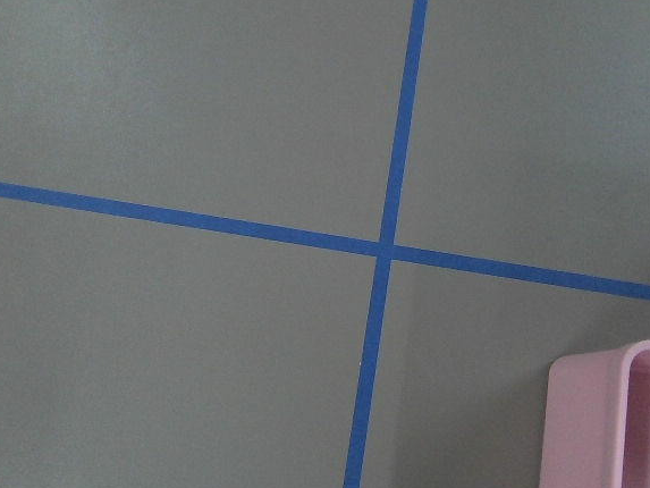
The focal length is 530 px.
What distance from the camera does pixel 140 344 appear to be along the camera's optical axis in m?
0.339

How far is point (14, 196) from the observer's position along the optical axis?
1.171 ft

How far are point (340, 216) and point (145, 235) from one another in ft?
0.427

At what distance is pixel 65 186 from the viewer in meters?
0.358

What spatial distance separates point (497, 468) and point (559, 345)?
0.087 m

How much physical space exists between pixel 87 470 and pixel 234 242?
0.167 meters

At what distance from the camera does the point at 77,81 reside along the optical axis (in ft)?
1.221

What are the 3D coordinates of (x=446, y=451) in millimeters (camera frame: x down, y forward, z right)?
(129, 326, 76)

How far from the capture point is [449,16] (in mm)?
380

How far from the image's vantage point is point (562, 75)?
37.2 cm

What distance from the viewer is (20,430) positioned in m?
0.329

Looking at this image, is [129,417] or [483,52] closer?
[129,417]

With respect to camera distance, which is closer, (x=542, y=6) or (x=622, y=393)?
(x=622, y=393)

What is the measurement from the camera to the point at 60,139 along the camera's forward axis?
0.364 m

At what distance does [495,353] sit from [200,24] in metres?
0.304

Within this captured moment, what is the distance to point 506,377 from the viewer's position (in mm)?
334

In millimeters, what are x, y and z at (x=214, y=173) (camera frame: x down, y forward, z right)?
(-48, 359, -75)

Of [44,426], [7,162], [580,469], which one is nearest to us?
[580,469]

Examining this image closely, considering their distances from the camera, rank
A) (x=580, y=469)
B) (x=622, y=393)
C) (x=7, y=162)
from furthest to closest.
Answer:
1. (x=7, y=162)
2. (x=580, y=469)
3. (x=622, y=393)

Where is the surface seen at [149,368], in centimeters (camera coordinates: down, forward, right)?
(7.9, 33.6, -11.2)

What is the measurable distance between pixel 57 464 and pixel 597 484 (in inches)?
12.03

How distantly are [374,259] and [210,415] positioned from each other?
0.144 metres

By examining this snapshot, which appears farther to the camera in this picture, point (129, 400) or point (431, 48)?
point (431, 48)
